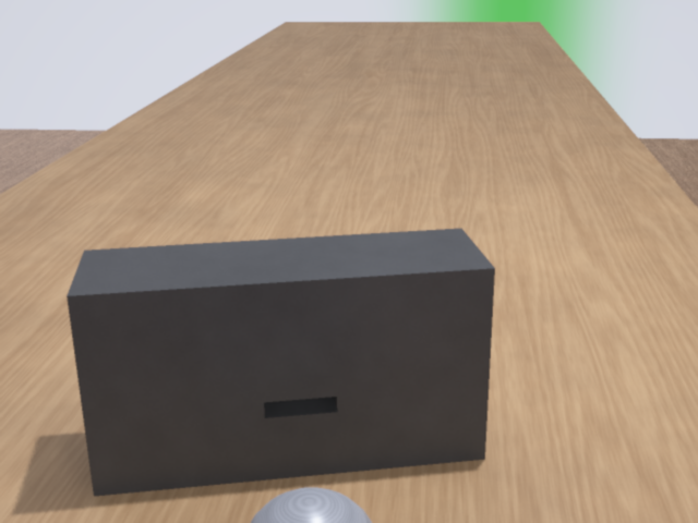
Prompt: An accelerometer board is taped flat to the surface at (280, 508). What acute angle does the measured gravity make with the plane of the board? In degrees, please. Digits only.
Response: 67

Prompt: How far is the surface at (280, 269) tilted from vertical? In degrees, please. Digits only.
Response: 90

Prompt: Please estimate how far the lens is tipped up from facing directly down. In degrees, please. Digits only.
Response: 69

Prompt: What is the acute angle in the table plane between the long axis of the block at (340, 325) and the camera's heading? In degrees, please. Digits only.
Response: 82

